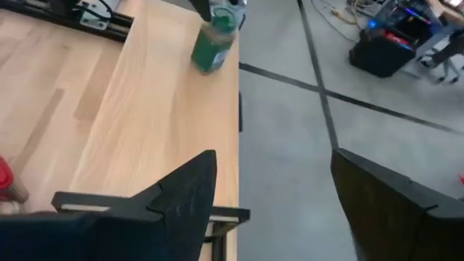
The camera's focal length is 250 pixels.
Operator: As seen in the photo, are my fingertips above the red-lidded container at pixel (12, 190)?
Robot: yes
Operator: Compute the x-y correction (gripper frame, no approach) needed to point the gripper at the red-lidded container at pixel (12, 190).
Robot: left 31.7 centimeters; down 14.5 centimeters
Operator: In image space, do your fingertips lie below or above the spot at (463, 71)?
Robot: below
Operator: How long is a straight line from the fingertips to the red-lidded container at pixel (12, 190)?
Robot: 39.0 centimeters
